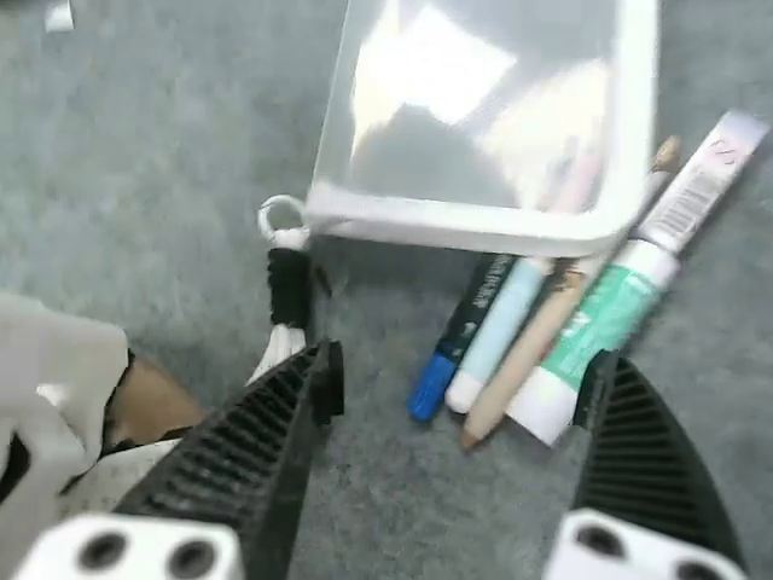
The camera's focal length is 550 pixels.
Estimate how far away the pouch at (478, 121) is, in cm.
21.9
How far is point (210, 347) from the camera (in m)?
0.230
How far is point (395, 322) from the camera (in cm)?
21.9
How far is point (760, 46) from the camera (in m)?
0.214
